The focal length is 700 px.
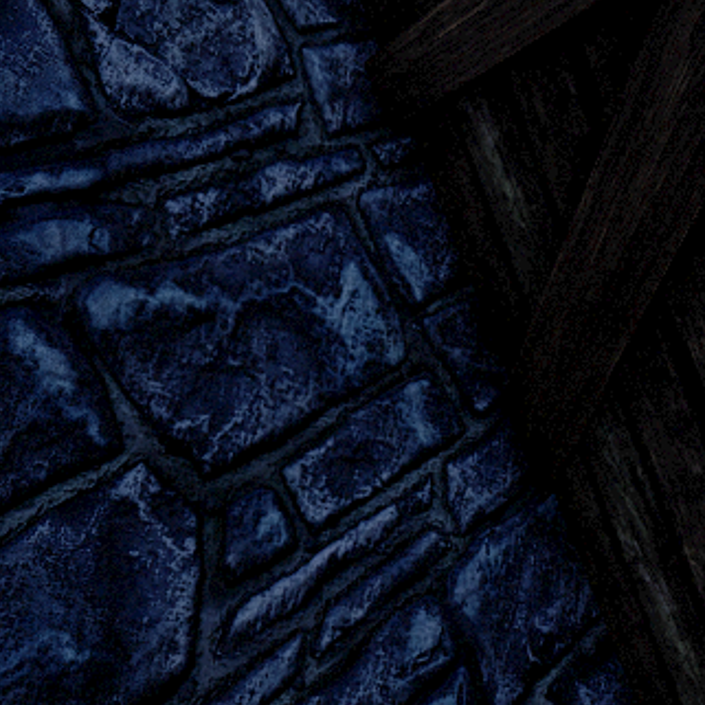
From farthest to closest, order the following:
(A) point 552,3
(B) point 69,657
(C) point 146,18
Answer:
1. (C) point 146,18
2. (A) point 552,3
3. (B) point 69,657

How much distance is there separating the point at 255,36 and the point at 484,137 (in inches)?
28.5

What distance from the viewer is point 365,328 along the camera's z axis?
2.12 m

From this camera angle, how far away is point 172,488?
1.73 metres

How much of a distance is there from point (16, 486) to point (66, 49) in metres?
1.03

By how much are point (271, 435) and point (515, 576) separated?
1028mm

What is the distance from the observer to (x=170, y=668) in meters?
1.68

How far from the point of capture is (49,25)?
5.58ft

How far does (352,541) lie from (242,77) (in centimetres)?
134

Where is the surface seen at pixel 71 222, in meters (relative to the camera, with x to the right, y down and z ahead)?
(-0.66, -0.30, 1.67)

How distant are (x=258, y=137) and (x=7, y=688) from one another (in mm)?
1466

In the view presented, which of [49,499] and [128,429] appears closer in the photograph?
[49,499]

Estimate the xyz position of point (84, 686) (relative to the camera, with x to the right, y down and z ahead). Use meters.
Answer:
(-0.59, 0.74, 1.57)

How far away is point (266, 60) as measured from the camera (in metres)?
2.03

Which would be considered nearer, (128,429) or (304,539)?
(128,429)

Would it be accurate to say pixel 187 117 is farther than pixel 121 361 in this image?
Yes

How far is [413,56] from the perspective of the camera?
2068 millimetres

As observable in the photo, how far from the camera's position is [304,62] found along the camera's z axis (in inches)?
82.8

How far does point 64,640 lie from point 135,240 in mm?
930

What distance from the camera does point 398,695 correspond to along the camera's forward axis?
203 cm

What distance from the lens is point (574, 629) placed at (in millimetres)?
2471

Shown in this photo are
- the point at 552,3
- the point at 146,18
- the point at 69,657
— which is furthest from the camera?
the point at 146,18

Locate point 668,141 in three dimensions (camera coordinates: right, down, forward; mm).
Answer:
(748, -498, 1630)
